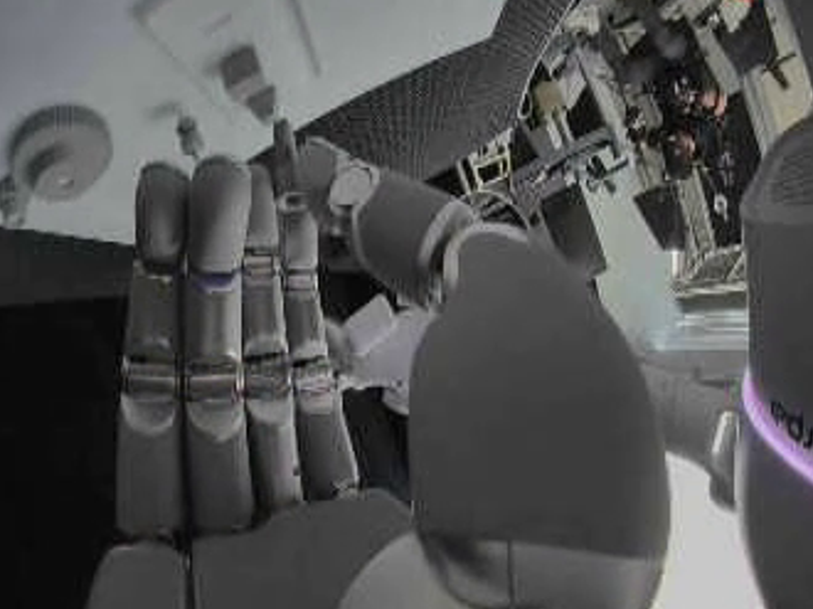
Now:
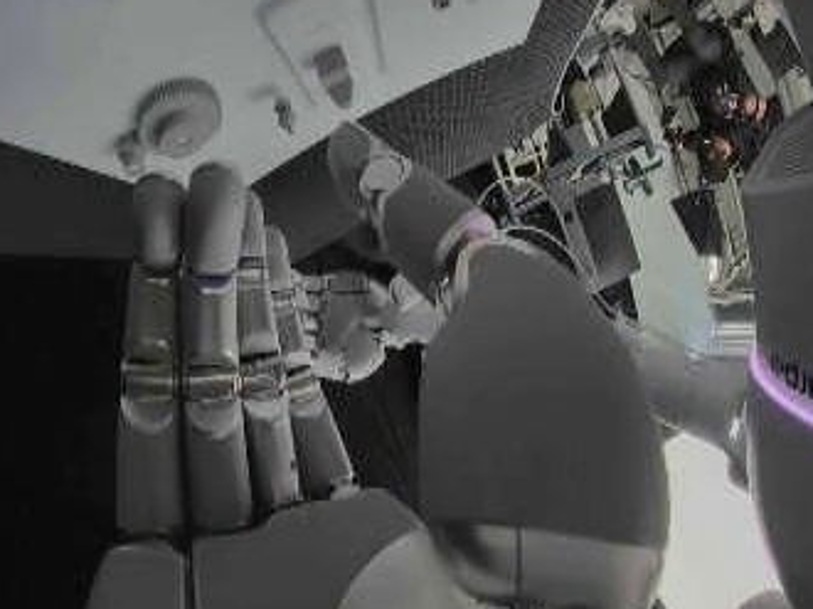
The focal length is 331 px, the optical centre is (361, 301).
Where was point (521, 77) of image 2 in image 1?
[489, 75]
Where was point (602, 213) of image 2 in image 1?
[567, 214]
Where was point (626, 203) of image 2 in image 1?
[592, 203]
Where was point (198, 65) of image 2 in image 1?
[75, 87]
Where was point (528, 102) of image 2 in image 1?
[495, 103]
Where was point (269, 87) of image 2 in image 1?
[170, 104]
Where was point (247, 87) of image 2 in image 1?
[142, 107]
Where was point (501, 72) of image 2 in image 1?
[463, 73]
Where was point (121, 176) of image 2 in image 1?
[15, 221]
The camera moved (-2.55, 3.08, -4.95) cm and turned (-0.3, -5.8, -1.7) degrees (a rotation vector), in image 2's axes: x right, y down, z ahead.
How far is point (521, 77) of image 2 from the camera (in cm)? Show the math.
Match in image 1: (489, 75)
Lens distortion: too large to triangulate
Depth ≈ 37.6 cm
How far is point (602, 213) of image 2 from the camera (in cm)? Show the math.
Match in image 1: (567, 214)
Lens distortion: too large to triangulate
Depth ≈ 107.5 cm
